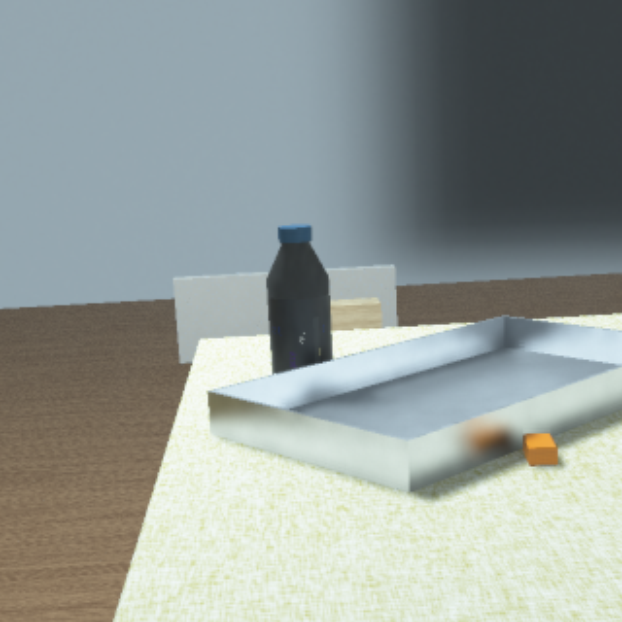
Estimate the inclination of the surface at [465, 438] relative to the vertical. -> 0 deg
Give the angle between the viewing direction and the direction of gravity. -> 80 deg
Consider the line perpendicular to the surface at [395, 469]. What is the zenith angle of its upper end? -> 90 deg
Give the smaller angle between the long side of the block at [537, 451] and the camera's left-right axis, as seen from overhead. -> 86 deg
